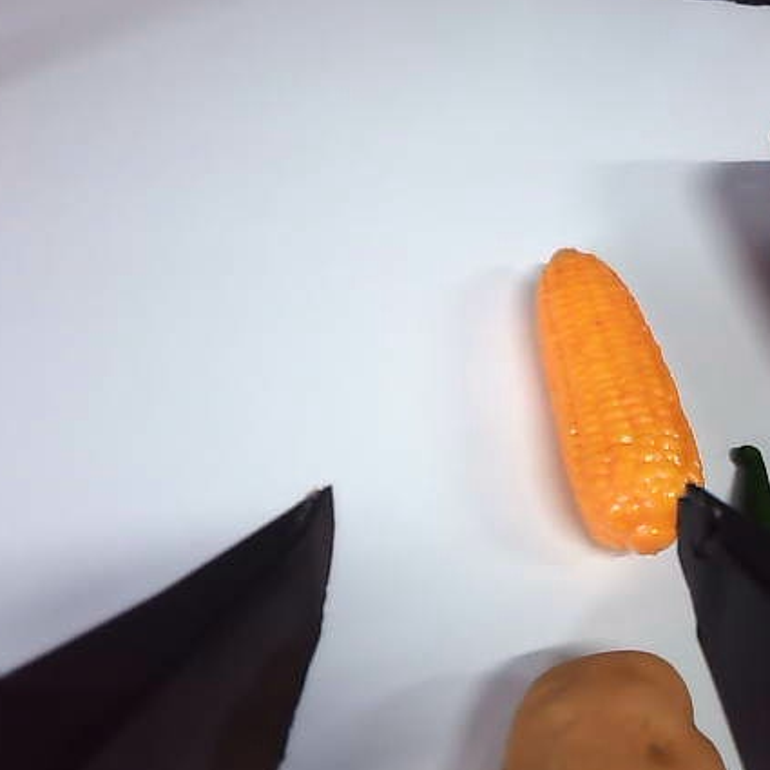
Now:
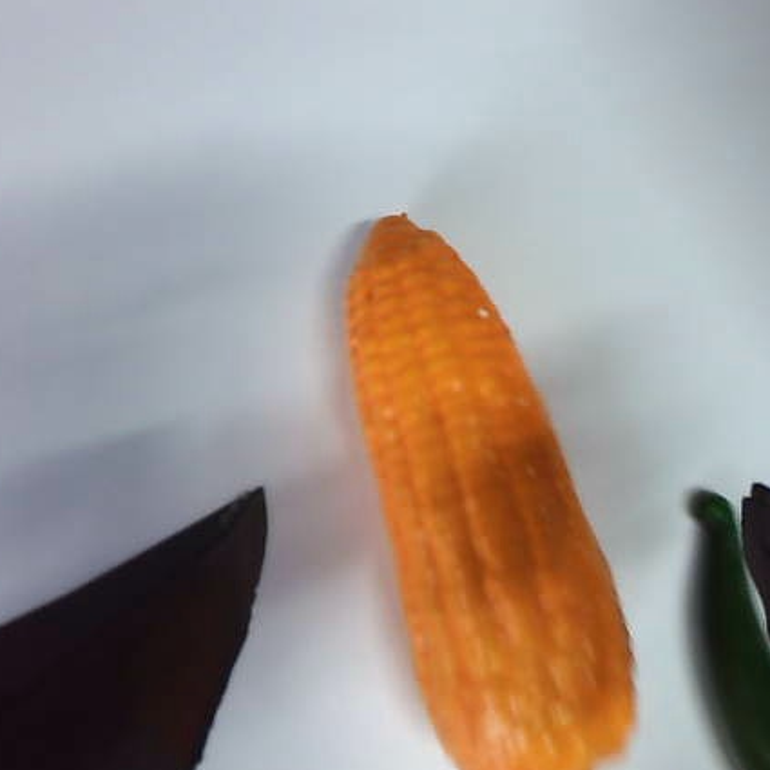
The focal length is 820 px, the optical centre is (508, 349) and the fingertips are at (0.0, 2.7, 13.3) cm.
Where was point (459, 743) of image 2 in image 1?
[594, 507]
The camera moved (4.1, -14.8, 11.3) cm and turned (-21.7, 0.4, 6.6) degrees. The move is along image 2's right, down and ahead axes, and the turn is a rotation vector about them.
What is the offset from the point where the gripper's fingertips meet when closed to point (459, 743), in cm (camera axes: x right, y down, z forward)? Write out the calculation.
Match in image 1: (594, 507)
Lens distortion: small
Corrected for the turn = (594, 507) rotated by (21.7, -0.4, -6.6) degrees = (588, 183)
Shift in y = 183 − 743 = -560 px
Pixels from centre = 183 − 349 = -166 px
Depth = (focal length × move down − pixels from centre × move ahead) ÷ shift = (820 × (-14.8) − (-166) × 11.3) ÷ (-560) = (-12136 − (-1875.8)) ÷ (-560) = -10260.2 ÷ (-560) = 18.3 cm
Right of the camera = (x − centre x) × depth ÷ focal length = (459 − 508) × 18.3 ÷ 820 = -1.1 cm
Down from the camera = (y − centre y) × depth ÷ focal length = (743 − 349) × 18.3 ÷ 820 = 8.8 cm
From the fingertips = (right, down, depth) − fingertips = (-1.1, 8.8, 18.3) − (0.0, 2.7, 13.3) = (-1.1, 6.1, 5.0) cm
Would closing now pinch that exact spot? no
